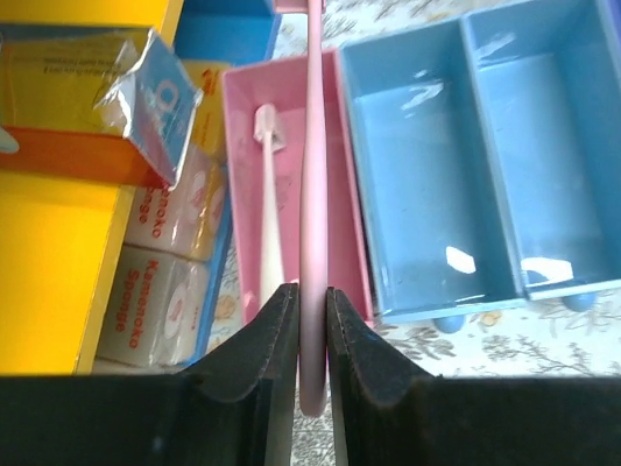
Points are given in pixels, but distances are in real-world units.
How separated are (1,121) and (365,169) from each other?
187mm

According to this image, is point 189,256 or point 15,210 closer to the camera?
point 15,210

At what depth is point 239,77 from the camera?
295 mm

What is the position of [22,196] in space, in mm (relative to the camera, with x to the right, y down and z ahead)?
(-137, -17, 218)

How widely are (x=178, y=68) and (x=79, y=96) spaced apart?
1.57 inches

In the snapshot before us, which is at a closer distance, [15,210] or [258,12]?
[15,210]

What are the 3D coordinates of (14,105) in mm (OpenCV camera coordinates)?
(-111, -48, 172)

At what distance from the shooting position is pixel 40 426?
32mm

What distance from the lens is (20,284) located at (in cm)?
21.1

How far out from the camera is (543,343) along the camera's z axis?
0.293 metres

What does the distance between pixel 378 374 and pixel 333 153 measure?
27.0 cm

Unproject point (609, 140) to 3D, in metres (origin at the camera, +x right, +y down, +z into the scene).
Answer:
(0.175, -0.054, 0.262)

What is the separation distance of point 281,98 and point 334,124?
0.042 meters

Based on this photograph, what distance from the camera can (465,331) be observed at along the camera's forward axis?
0.304m

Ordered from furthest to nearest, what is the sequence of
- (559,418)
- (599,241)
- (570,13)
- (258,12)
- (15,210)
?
(258,12)
(599,241)
(570,13)
(15,210)
(559,418)

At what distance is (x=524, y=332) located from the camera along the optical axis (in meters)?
0.296

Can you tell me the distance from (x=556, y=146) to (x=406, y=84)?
0.111 m

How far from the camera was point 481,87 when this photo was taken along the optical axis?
253mm

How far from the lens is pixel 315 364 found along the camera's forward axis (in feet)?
0.415

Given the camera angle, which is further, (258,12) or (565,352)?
(258,12)

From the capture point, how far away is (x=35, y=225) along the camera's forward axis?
0.214 metres

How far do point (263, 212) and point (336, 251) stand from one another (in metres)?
0.066

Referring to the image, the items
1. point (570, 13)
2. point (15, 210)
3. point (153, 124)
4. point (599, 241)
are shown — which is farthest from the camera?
point (599, 241)
